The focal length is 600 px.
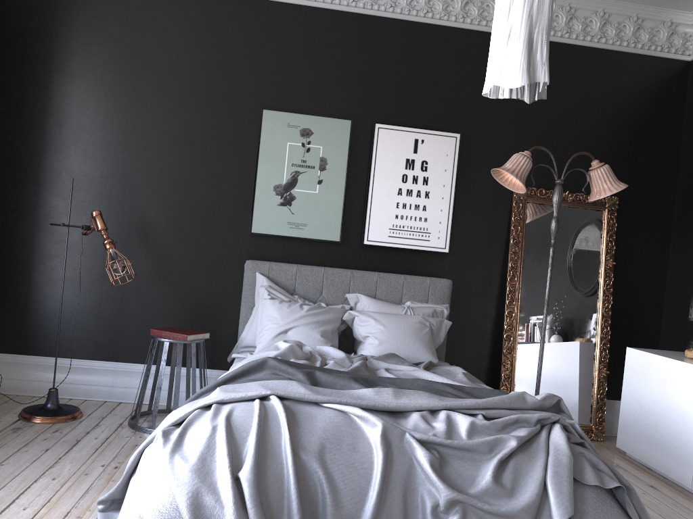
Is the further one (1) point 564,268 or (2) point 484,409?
(1) point 564,268

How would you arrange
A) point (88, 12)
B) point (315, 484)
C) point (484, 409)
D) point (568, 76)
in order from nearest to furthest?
1. point (315, 484)
2. point (484, 409)
3. point (88, 12)
4. point (568, 76)

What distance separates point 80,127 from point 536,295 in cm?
416

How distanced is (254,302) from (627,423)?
3.21 m

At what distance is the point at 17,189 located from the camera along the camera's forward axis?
16.2 feet

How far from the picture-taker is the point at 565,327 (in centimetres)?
535

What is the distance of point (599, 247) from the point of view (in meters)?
5.44

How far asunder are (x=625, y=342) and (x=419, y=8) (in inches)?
140

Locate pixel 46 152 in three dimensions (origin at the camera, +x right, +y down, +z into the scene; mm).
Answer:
(-2479, -985, 4957)

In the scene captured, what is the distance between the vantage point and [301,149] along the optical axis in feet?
16.8

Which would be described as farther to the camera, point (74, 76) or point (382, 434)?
point (74, 76)

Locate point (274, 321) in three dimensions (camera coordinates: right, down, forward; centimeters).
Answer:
(-54, 38, 451)

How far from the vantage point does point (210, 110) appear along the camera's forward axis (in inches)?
201

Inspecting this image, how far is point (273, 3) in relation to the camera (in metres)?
5.13

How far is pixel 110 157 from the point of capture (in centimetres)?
502

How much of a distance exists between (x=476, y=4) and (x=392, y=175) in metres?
1.68

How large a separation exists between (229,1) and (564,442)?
4.35 meters

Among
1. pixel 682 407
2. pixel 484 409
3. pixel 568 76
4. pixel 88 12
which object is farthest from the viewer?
pixel 568 76

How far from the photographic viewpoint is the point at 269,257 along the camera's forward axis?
518cm

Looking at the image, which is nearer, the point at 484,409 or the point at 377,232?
the point at 484,409

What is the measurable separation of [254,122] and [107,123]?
1.21 m

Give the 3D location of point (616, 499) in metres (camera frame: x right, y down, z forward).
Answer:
(1.21, 1.02, 2.69)

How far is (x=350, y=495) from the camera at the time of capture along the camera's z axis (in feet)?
8.03
